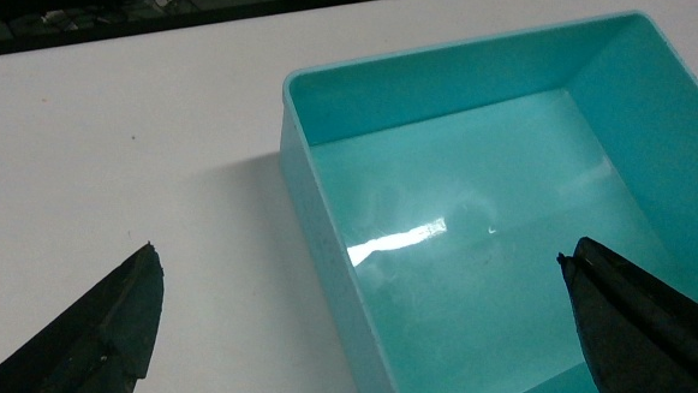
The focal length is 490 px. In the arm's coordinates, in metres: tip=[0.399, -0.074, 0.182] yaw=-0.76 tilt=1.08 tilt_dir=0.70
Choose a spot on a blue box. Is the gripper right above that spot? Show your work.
Blue box: pixel (481, 204)
Where the gripper would land: (274, 383)
Error right in the image: about 0.163 m
Error up in the image: about 0.132 m
Image right, in the arm's axes = (cos(yaw), sin(yaw)) = (cos(-0.76), sin(-0.76)) = (0.725, -0.689)
Image up, in the arm's axes = (-sin(yaw), cos(yaw)) = (0.689, 0.725)
Move = error right * image right + error up * image up = 0.163 * (0.725, -0.689) + 0.132 * (0.689, 0.725) = (0.209, -0.017) m
Goal = tip + move = (0.399, -0.074) + (0.209, -0.017) = (0.608, -0.091) m
Length of the move = sqrt(0.209^2 + (-0.017)^2) = 0.210 m
Lined up (within 0.02 m)? 0.210 >= 0.02, so no
